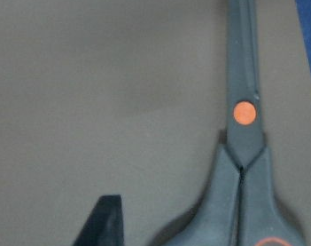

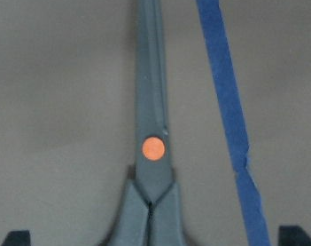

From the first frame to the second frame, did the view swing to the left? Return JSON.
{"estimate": "no"}
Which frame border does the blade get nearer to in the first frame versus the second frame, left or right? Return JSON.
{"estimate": "right"}
